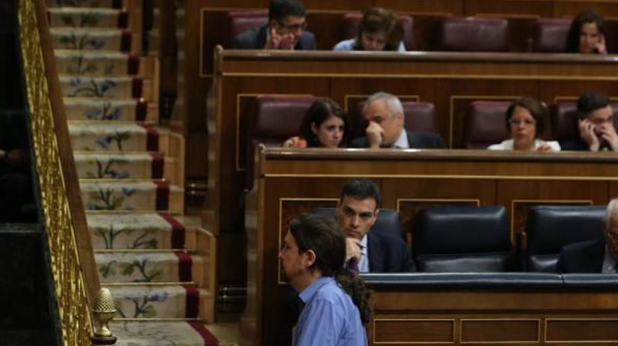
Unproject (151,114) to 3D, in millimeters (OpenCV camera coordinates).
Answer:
(-487, -182, 10334)

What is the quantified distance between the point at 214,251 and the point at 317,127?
62cm

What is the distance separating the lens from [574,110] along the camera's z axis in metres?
9.04

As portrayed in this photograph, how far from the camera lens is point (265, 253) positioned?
23.6ft

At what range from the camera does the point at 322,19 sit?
399 inches

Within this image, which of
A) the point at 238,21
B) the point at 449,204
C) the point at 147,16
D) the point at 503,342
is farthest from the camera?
the point at 147,16

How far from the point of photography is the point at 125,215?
9.32 m

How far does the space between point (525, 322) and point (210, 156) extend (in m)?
2.32

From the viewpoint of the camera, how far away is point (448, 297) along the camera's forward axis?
21.4 ft

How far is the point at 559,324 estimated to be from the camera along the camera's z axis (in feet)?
21.6

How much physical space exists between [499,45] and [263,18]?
877mm

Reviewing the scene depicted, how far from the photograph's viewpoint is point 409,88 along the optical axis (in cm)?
903

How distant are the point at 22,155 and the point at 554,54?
4.99ft

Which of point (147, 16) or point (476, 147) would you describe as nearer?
point (476, 147)

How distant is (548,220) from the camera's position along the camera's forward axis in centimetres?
744

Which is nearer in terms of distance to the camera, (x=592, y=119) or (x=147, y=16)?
(x=592, y=119)

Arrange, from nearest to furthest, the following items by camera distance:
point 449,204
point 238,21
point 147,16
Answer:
point 449,204, point 238,21, point 147,16

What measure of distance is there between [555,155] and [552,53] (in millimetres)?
1796

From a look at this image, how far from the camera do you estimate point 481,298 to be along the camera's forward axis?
21.4 feet

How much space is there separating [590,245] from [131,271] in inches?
71.9

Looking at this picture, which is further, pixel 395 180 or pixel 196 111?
pixel 196 111

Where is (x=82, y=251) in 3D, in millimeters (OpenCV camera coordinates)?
(-462, 159, 6792)

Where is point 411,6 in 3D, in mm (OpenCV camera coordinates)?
(321, -519, 10392)
